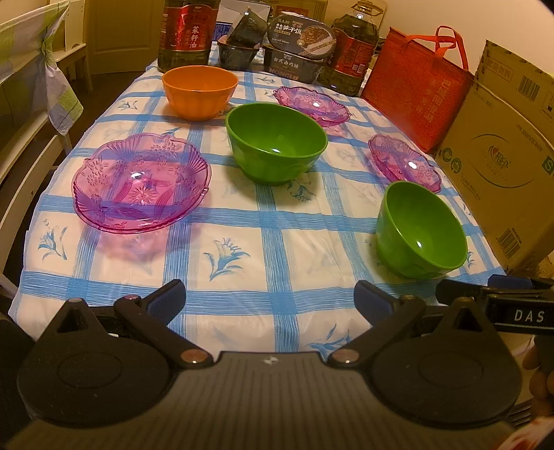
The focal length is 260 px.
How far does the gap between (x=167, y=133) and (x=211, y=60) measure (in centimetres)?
50.1

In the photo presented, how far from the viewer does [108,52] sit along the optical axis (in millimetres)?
1473

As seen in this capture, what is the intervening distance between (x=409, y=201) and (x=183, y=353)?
1.226ft

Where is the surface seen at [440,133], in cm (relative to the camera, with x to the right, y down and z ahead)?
(47.2, -23.7, 57.3)

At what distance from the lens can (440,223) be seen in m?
0.33

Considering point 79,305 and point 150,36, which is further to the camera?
point 150,36

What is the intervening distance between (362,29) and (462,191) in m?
0.56

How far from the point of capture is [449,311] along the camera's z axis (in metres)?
0.07

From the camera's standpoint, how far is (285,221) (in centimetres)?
33.9

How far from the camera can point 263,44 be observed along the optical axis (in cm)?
67.9

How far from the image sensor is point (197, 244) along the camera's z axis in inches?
11.27

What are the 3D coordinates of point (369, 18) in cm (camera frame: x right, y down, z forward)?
(31.5, -63.7, 58.9)

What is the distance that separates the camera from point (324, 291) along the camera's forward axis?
0.28 m

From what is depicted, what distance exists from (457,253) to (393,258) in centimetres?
10.6

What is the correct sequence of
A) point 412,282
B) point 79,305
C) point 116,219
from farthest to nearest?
point 412,282 > point 116,219 > point 79,305

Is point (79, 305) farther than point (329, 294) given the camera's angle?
No

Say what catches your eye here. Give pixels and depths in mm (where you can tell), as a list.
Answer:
- red fabric bag (415, 93): 595 mm
- brown cardboard box (501, 155)
- orange plastic bowl (200, 92): 386 mm
- green plastic bowl (420, 230): 351 mm

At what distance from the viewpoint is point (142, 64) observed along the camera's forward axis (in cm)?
164.0
